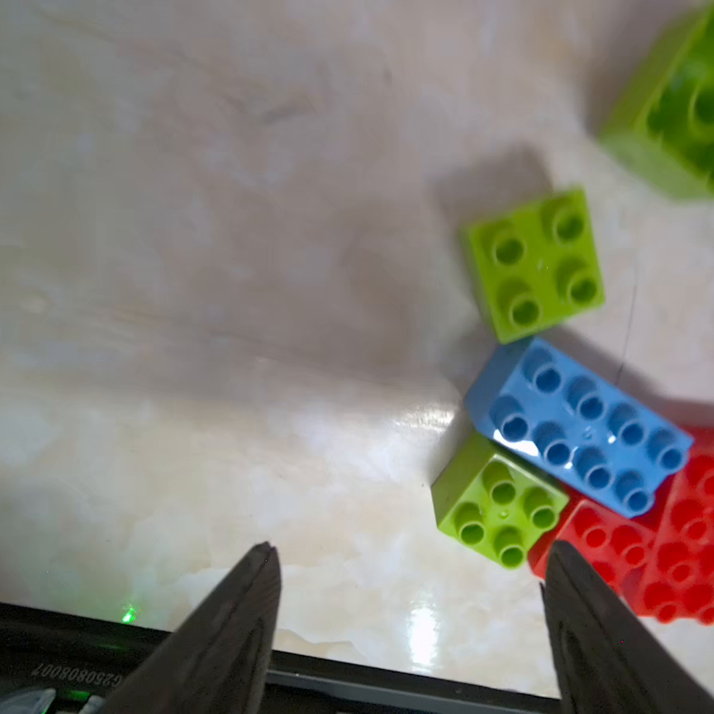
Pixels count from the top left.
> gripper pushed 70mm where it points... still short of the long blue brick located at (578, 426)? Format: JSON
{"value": false}
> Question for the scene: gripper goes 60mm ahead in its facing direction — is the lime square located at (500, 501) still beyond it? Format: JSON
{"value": false}
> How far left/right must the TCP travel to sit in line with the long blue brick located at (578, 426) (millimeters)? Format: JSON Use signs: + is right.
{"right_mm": 52}
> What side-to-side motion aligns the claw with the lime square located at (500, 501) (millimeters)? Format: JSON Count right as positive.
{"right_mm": 29}
